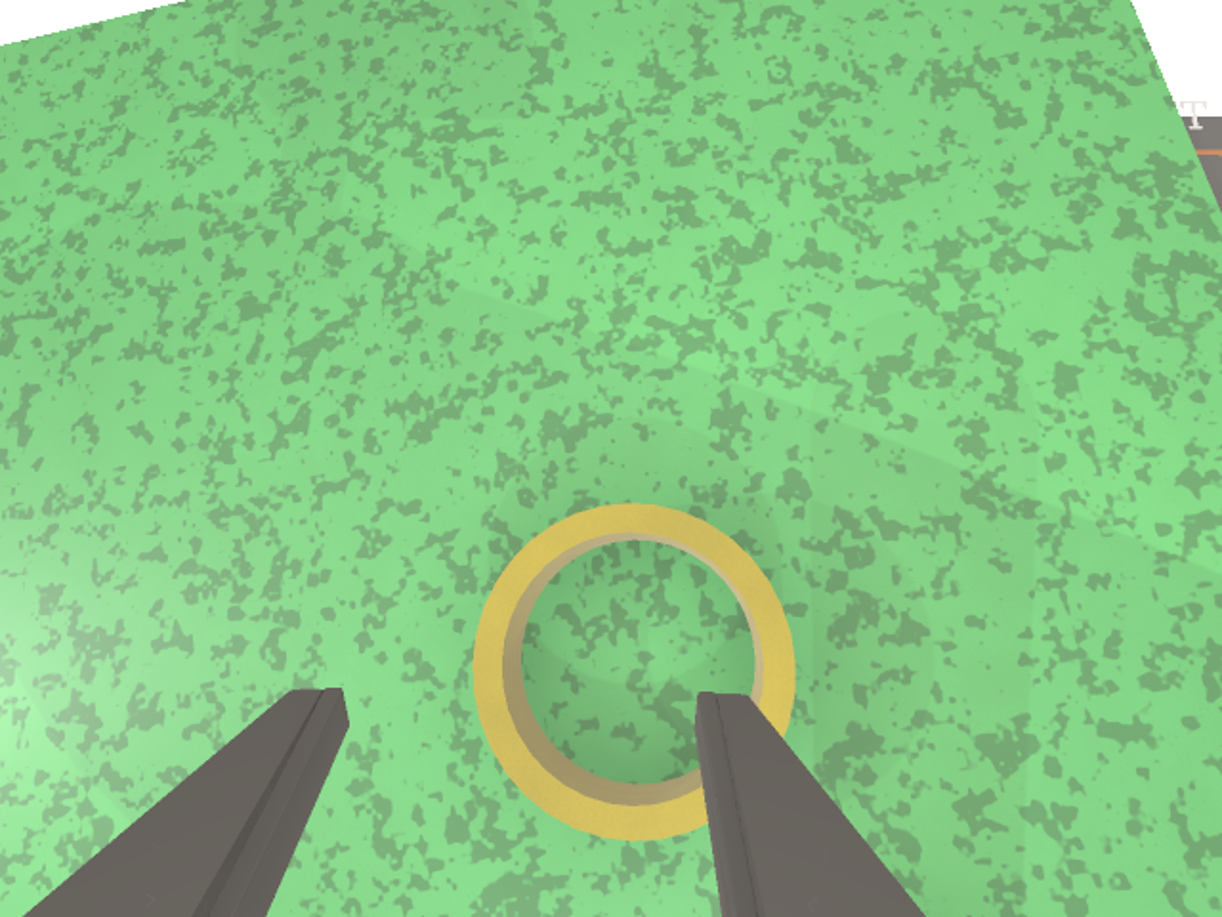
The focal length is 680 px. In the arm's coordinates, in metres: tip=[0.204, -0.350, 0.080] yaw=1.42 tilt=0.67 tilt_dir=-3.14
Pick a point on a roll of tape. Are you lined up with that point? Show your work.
Roll of tape: at (514, 711)
Spot straight below the gripper: (620, 647)
Error right in the picture ≈ -0.030 m
Error up in the picture ≈ -0.018 m
Picture right, in the arm's axes = (cos(yaw), sin(yaw)) = (cos(1.42), sin(1.42)) = (0.150, 0.989)
Picture up, in the arm's axes = (-sin(yaw), cos(yaw)) = (-0.989, 0.150)
Move = error right × picture right + error up × picture up = -0.030 × (0.150, 0.989) + (-0.018) × (-0.989, 0.150) = (0.013, -0.032) m
Target = tip + move = (0.204, -0.350) + (0.013, -0.032) = (0.217, -0.382) m
Distance to move = √(0.013² + (-0.032)²) = 0.035 m
Lined up (within 0.02 m)? 0.035 ≥ 0.02, so no
